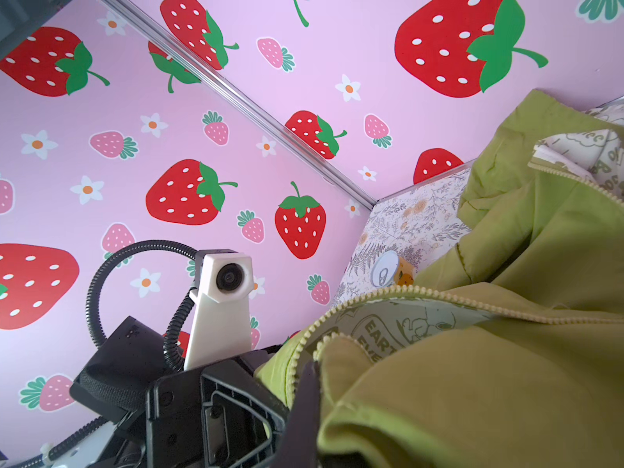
viewer distance to pixel (113, 167): 661mm
pixel (442, 28) camera distance: 398mm
pixel (467, 103) distance from lens: 471mm
deeper of pixel (279, 422) and pixel (320, 44): Pixel (320, 44)
pixel (486, 32) depth from viewpoint: 374mm
spatial distance pixel (442, 28) to pixel (320, 44): 237mm
pixel (272, 166) camera depth: 808mm
